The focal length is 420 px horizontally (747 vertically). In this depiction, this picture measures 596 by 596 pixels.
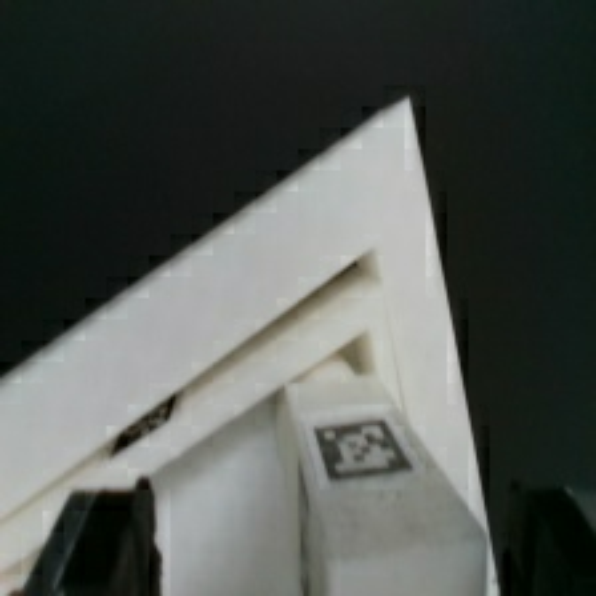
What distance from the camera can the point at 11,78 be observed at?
0.448ft

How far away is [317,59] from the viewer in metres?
0.151

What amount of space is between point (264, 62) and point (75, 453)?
0.304 feet

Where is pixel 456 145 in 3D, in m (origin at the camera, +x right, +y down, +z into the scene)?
(0.059, -0.032, 0.162)

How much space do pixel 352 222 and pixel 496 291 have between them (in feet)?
0.249

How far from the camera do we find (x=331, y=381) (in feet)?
0.411

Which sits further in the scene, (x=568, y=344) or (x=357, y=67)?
(x=568, y=344)

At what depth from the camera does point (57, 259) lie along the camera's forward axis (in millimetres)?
143

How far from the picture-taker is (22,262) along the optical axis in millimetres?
142

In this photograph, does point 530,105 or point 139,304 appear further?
point 530,105

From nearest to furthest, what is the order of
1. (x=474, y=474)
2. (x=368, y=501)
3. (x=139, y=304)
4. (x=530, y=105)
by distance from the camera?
(x=368, y=501)
(x=139, y=304)
(x=474, y=474)
(x=530, y=105)

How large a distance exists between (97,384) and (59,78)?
6.1 cm

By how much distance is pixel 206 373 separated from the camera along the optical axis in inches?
5.09

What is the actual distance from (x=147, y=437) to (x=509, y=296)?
0.458 ft

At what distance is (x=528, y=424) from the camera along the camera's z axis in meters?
0.177

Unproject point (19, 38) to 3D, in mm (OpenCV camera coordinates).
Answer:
(-91, -46, 136)

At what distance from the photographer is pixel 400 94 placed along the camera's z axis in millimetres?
157

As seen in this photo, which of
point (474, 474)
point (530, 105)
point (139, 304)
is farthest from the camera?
point (530, 105)

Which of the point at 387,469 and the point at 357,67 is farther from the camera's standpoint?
the point at 357,67

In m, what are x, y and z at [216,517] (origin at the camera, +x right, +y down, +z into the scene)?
(-0.032, 0.047, 0.156)

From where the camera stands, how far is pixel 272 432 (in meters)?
0.156

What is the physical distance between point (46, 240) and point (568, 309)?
0.656ft

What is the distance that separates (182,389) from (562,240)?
0.152m
